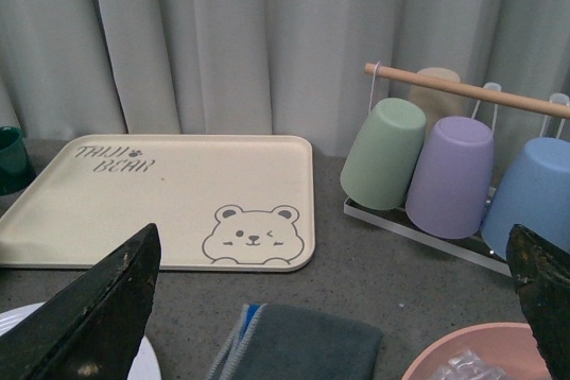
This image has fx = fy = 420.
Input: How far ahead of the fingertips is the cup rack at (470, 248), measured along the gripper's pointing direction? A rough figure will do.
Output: Around 26 centimetres forward.
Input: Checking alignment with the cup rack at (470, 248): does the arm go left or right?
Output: Right, as far as I can tell.
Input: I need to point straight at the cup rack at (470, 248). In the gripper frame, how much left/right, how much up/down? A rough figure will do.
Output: Move 19 centimetres right and 26 centimetres down.
